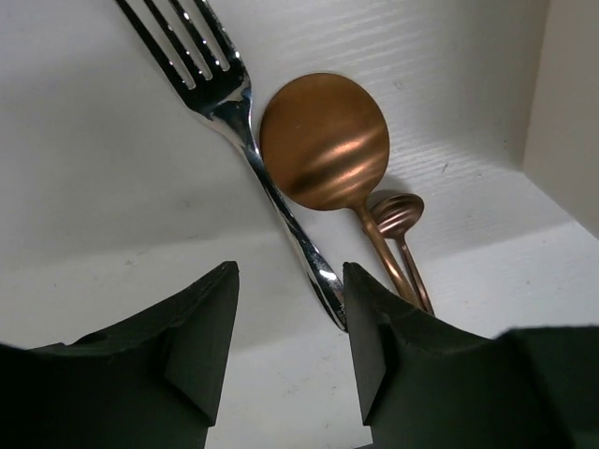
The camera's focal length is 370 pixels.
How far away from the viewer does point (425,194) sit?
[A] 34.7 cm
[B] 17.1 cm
B
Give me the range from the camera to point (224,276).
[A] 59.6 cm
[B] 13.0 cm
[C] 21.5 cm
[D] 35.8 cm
B
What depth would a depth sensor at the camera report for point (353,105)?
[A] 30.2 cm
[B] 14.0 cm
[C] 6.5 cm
B
